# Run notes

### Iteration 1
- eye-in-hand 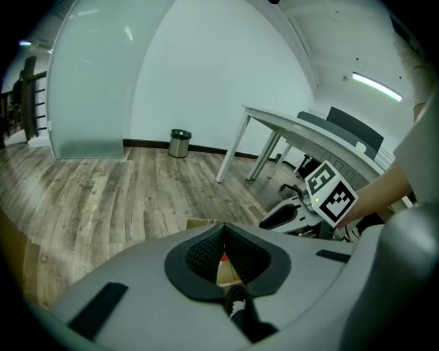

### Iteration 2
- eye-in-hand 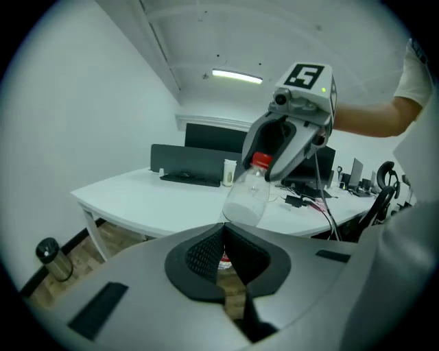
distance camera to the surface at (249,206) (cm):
12
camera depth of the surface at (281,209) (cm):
49
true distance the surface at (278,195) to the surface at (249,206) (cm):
71
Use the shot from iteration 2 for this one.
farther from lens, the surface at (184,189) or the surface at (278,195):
surface at (278,195)
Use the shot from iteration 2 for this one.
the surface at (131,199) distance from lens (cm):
38
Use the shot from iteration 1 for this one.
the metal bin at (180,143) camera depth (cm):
110
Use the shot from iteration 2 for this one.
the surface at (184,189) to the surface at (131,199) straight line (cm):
29
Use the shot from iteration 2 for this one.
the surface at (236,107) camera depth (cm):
319
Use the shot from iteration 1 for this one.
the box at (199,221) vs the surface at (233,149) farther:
surface at (233,149)
